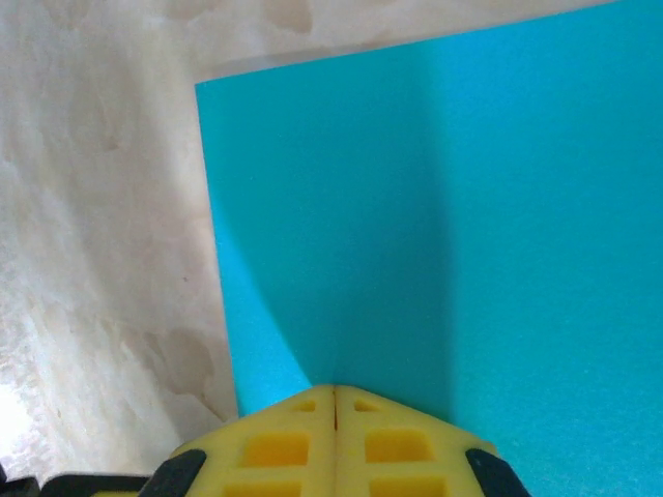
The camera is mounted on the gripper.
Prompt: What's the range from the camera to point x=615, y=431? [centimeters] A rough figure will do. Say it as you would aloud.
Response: six centimetres

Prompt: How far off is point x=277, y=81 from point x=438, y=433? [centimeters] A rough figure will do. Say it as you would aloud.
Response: seven centimetres

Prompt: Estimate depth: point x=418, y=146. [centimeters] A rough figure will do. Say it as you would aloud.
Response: seven centimetres

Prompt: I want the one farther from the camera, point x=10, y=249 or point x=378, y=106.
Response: point x=10, y=249

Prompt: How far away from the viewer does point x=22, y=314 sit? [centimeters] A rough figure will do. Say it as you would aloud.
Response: twenty-four centimetres

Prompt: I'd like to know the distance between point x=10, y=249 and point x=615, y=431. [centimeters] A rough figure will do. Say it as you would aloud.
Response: twenty-eight centimetres

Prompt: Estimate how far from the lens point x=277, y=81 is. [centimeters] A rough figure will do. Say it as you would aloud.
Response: eight centimetres

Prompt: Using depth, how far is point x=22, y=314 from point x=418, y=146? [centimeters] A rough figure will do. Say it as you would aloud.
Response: twenty-seven centimetres

